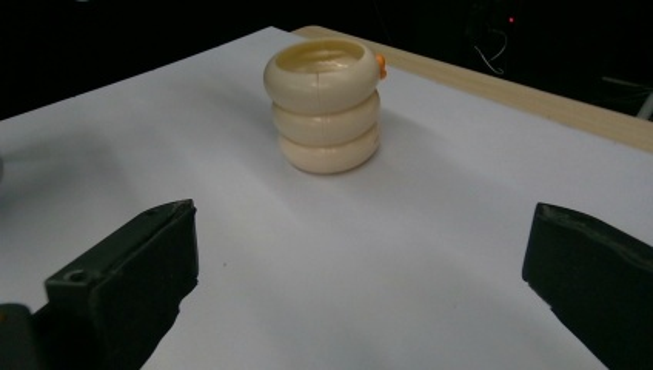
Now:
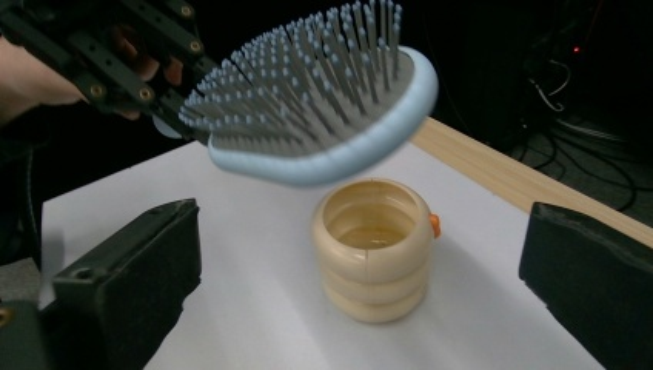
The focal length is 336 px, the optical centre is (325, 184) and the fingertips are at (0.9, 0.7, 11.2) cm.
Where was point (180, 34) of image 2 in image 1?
out of view
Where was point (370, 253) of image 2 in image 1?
[320, 78]
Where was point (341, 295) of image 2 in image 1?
[297, 144]
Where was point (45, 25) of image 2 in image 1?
out of view
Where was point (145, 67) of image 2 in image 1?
out of view
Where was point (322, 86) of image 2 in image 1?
out of view
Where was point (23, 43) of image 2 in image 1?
out of view
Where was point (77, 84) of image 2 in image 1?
out of view
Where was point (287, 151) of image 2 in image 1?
out of view
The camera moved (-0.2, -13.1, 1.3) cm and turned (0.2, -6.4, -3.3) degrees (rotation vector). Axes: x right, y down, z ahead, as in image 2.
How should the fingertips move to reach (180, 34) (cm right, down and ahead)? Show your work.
In image 1: out of view, so can't triangulate
Depth by eye ≈ 19.5 cm
Right of the camera = (x − centre x) × depth / focal length = (180 − 325) × 19.5 / 336 = -8.4 cm
Down from the camera = (y − centre y) × depth / focal length = (34 − 184) × 19.5 / 336 = -8.7 cm
Offset = (right, down, depth) − fingertips = (-8.4, -8.7, 19.5) − (0.9, 0.7, 11.2) = (-9.3, -9.4, 8.3) cm
Would the fingertips close on that exact spot? no
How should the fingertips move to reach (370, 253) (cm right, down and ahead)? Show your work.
In image 1: (320, 78)
Lens distortion: small
Corrected for the turn = (320, 78) rotated by (-0.2, 6.4, 3.3) degrees = (364, 80)
Disparity in y = 80 − 253 = -173 px
Pixels from centre = 80 − 184 = -104 px
Depth = (focal length × move down − pixels from centre × move ahead) / disparity = (336 × (-13.1) − (-104) × 1.3) / (-173) = (-4401.6 − (-135.2)) / (-173) = -4266.4 / (-173) = 24.7 cm
Right of the camera = (x − centre x) × depth / focal length = (370 − 325) × 24.7 / 336 = 3.3 cm
Down from the camera = (y − centre y) × depth / focal length = (253 − 184) × 24.7 / 336 = 5.1 cm
Offset = (right, down, depth) − fingertips = (3.3, 5.1, 24.7) − (0.9, 0.7, 11.2) = (2.4, 4.4, 13.5) cm
Would the fingertips close on that exact spot? no
